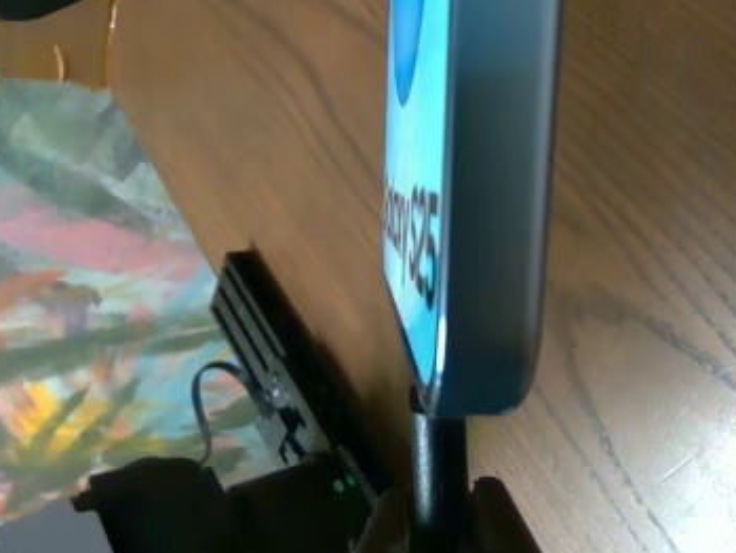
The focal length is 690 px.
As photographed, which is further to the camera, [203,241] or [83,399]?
[83,399]

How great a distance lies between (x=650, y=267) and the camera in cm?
26.3

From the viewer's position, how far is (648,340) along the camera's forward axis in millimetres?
267

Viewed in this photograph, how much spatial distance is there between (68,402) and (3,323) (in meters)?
0.224

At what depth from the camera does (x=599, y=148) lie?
277 millimetres

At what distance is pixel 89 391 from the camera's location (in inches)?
46.12

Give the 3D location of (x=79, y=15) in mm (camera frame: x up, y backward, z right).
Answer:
(271, -738, -299)

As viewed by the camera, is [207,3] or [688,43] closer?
[688,43]

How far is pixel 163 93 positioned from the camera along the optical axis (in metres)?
0.654

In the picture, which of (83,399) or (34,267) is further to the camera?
(83,399)

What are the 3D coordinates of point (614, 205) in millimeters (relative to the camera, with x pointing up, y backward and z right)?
(29, -274, 101)

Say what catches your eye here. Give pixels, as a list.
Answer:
- white text band (412, 245)

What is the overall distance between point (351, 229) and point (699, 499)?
248 mm

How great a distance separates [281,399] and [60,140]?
0.544m

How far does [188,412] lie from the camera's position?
4.425 feet

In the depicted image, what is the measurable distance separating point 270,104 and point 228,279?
0.134m

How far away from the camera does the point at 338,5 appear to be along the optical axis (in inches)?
16.38

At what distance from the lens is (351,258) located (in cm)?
42.8
